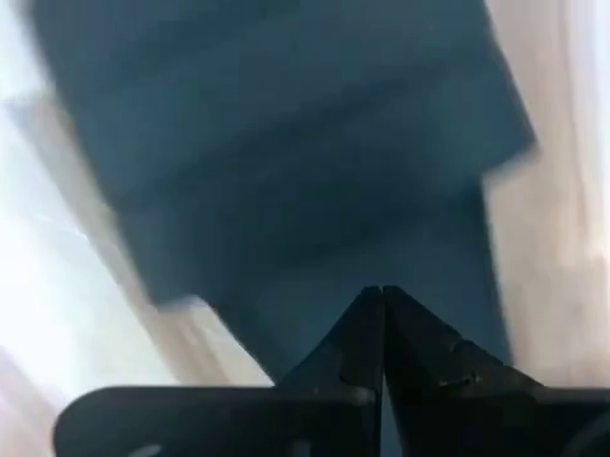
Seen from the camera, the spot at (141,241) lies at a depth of 14.0 cm.
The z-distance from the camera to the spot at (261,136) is 12.6 cm.
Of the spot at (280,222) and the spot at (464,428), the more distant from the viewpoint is the spot at (280,222).
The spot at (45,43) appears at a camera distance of 11.8 cm.
